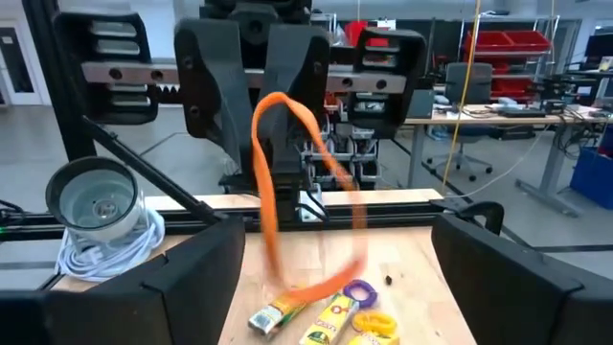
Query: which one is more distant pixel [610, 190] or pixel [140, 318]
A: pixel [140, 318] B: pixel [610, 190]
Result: B: pixel [610, 190]
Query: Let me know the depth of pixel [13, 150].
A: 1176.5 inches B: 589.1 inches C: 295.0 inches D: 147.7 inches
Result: D: 147.7 inches
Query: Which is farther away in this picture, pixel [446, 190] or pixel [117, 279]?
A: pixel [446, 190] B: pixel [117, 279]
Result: A: pixel [446, 190]
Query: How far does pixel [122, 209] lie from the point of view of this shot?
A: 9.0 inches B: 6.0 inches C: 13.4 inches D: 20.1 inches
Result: D: 20.1 inches
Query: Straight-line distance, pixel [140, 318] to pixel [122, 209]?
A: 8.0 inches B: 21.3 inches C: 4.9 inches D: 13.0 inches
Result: B: 21.3 inches
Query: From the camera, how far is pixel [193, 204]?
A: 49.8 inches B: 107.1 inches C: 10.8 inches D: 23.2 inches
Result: D: 23.2 inches
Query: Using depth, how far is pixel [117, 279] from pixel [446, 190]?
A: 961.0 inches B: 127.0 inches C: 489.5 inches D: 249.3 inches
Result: B: 127.0 inches
